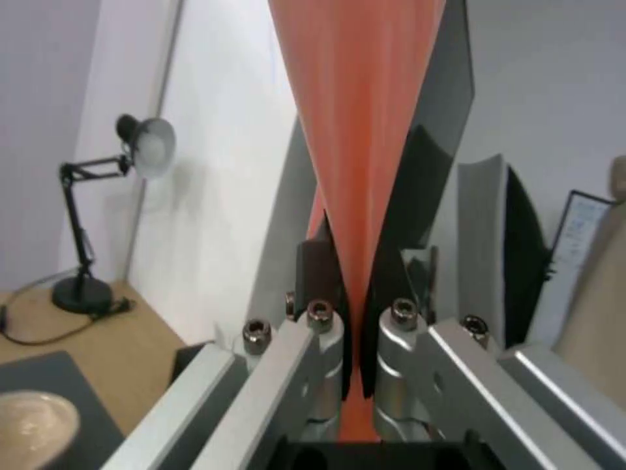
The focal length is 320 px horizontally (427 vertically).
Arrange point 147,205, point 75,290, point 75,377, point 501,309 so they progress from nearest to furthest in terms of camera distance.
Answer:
point 75,377
point 75,290
point 147,205
point 501,309

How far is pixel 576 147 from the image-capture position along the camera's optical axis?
2.20 metres

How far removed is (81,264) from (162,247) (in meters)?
0.22

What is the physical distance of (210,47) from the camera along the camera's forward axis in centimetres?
92.8

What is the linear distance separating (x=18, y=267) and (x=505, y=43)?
3.13 meters

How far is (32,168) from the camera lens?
1.11 m

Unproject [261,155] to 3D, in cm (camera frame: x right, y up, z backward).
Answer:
(-13.8, 15.9, -81.7)

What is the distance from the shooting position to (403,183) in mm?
900

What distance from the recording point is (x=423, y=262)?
242.9 centimetres

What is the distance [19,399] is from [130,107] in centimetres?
78.0

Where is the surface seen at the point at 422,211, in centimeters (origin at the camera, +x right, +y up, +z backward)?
(38.9, 7.1, -114.6)

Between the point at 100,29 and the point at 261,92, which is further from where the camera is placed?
the point at 100,29

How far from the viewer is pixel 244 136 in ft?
2.78

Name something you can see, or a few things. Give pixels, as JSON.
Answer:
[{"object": "red cup", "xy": [365, 130]}]

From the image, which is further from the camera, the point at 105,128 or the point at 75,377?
the point at 105,128

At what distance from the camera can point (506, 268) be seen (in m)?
1.37

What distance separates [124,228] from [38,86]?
46.2cm

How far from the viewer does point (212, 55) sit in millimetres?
922
